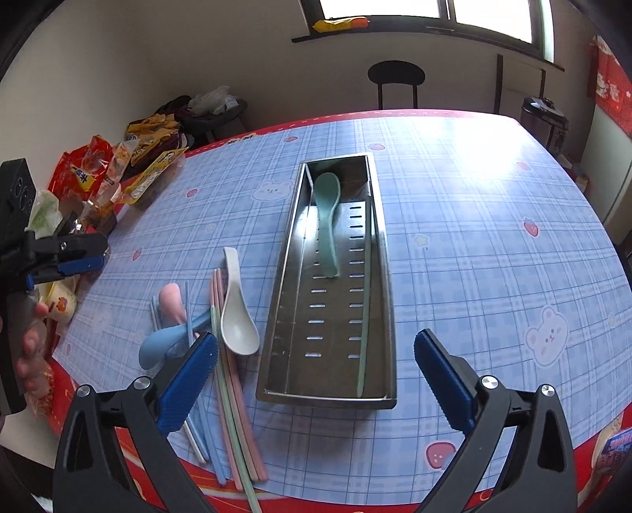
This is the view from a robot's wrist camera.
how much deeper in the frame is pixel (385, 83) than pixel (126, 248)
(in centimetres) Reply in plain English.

About 42.1 cm further away.

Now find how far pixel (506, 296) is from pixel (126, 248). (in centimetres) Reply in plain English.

About 60.6 cm.

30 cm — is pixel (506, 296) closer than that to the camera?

Yes.

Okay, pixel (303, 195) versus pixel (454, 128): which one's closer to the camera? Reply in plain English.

Pixel (303, 195) is closer.

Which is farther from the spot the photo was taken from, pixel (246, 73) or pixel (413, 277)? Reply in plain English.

That's pixel (246, 73).

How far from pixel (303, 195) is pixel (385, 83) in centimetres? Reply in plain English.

Around 92.0 cm.

